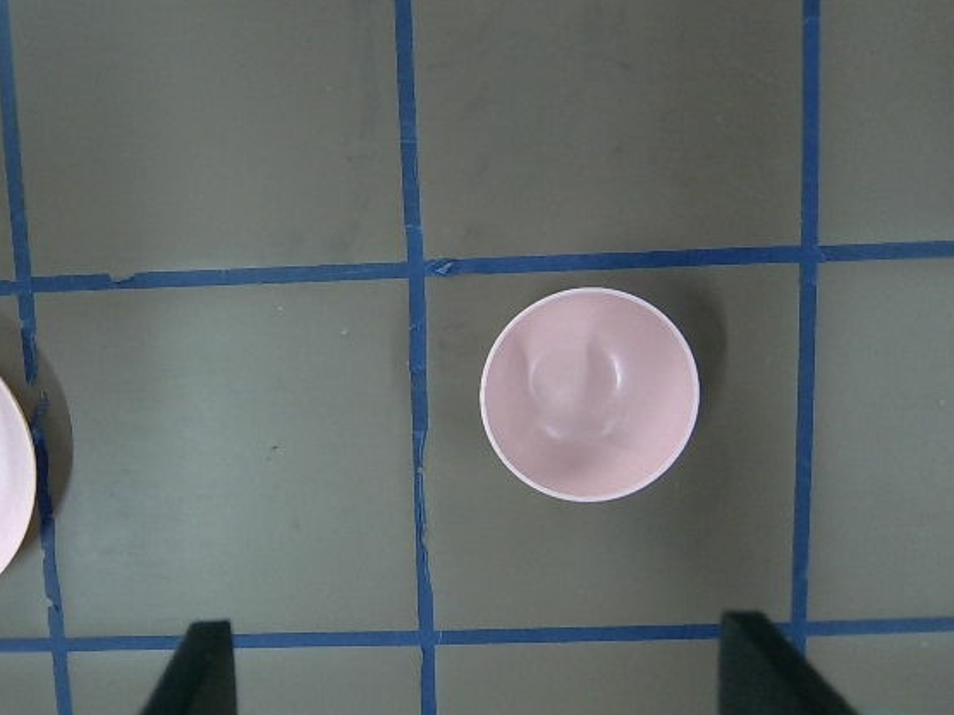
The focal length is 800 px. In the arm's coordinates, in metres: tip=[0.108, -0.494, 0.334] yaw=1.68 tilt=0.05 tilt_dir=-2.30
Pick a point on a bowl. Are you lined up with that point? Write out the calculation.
Bowl: at (590, 380)
Where the gripper would land: (456, 406)
Error right in the image ≈ 0.082 m
Error up in the image ≈ 0.015 m
Image right, in the arm's axes = (cos(yaw), sin(yaw)) = (cos(1.68), sin(1.68)) = (-0.109, 0.994)
Image up, in the arm's axes = (-sin(yaw), cos(yaw)) = (-0.994, -0.109)
Move = error right × image right + error up × image up = 0.082 × (-0.109, 0.994) + 0.015 × (-0.994, -0.109) = (-0.024, 0.080) m
Target = tip + move = (0.108, -0.494) + (-0.024, 0.080) = (0.084, -0.414) m
Distance to move = √((-0.024)² + 0.080²) = 0.084 m
Lined up (within 0.02 m)? 0.084 ≥ 0.02, so no
